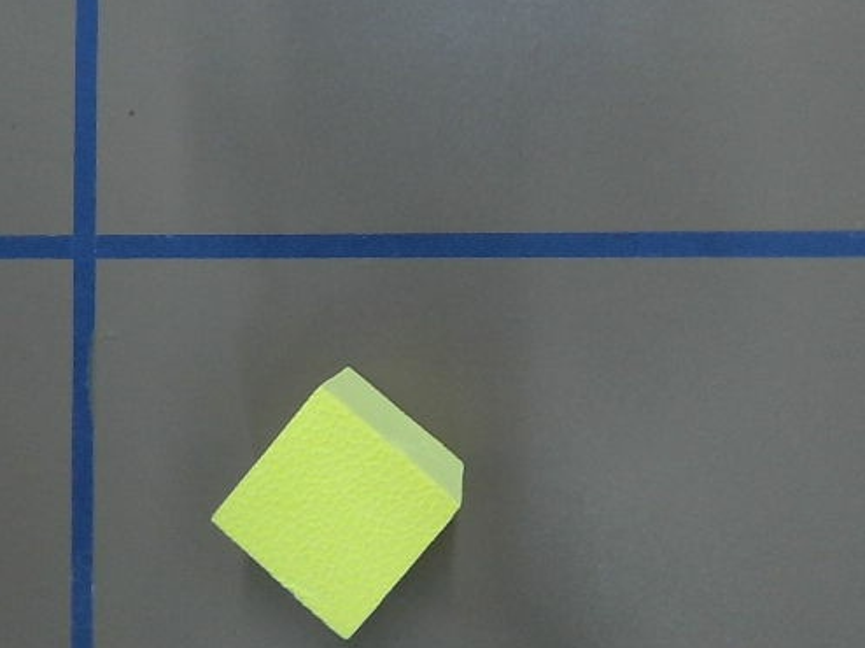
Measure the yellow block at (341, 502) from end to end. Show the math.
True span ≈ 7.3 cm
Endpoints: (278, 579), (411, 421)
Apparent span = √((411 - 278)² + (579 - 421)²) = 207 px
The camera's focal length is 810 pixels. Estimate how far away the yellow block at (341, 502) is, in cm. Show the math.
Depth = focal length · true span / apparent span = 810 · 7.3 / 207 = 28.6 cm
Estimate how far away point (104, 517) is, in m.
0.340
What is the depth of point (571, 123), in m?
0.317
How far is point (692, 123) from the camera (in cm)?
31.1
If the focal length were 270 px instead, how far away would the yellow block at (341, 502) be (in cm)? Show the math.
Depth = focal length · true span / apparent span = 270 · 7.3 / 207 = 9.5 cm
